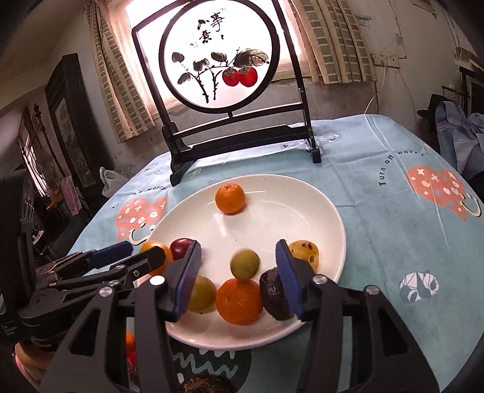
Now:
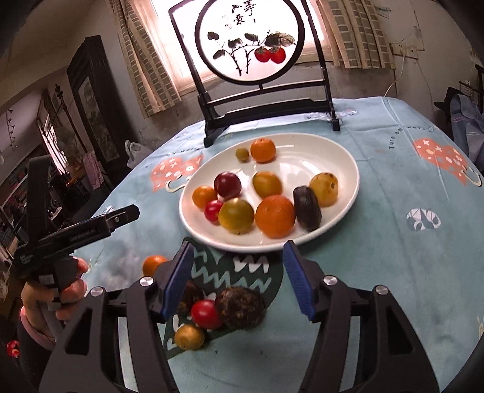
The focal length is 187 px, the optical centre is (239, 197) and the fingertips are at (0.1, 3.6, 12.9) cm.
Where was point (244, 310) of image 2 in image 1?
out of view
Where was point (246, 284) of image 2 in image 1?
[212, 369]
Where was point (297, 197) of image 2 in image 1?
[264, 286]
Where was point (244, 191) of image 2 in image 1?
[207, 253]
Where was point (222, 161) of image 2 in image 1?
[184, 213]
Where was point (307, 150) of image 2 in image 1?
[283, 197]
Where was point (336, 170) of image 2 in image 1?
[318, 225]
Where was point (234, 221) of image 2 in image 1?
[193, 305]
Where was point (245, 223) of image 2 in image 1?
[206, 305]
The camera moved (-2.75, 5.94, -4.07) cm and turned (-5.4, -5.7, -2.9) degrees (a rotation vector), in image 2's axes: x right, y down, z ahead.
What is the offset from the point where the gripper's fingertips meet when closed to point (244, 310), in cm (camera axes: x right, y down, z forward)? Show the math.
In image 1: out of view, so can't triangulate
Depth ~ 13.2 cm
Right of the camera ~ 0.4 cm
Down from the camera ~ 9.2 cm
Offset = (right, down, depth) - fingertips = (0.4, 9.2, 13.2) - (0.1, 3.6, 12.9) = (0.3, 5.6, 0.3) cm
Between the fingers? no
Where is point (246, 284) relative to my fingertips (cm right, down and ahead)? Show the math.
In image 1: (212, 369)
Lens distortion: too large to triangulate
Depth ~ 17.4 cm
Right of the camera ~ 0.7 cm
Down from the camera ~ 8.8 cm
Offset = (right, down, depth) - fingertips = (0.7, 8.8, 17.4) - (0.1, 3.6, 12.9) = (0.6, 5.2, 4.5) cm
Between the fingers? no
